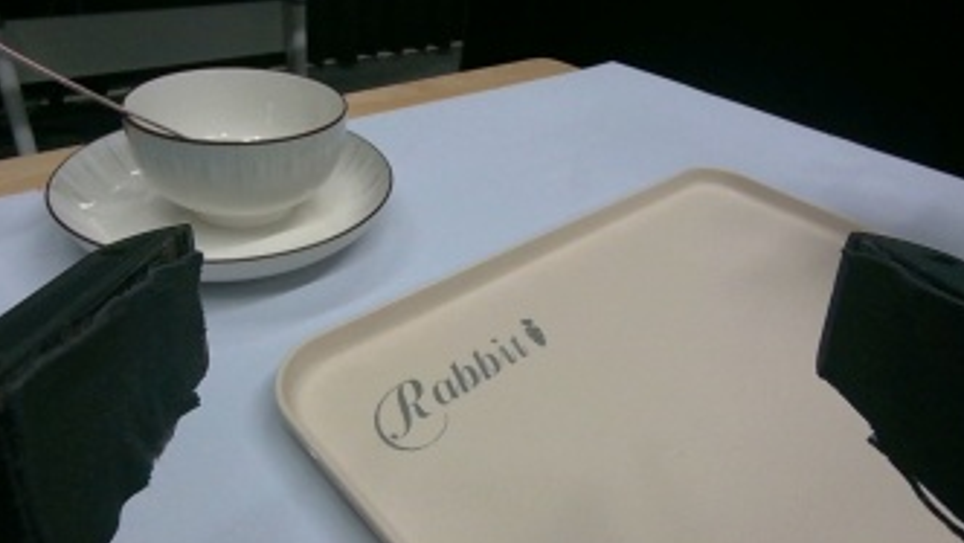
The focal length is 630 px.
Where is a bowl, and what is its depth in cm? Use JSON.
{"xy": [259, 120], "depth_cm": 37.9}
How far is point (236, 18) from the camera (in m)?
1.773
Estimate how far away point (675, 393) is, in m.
0.279
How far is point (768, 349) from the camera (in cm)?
31.3
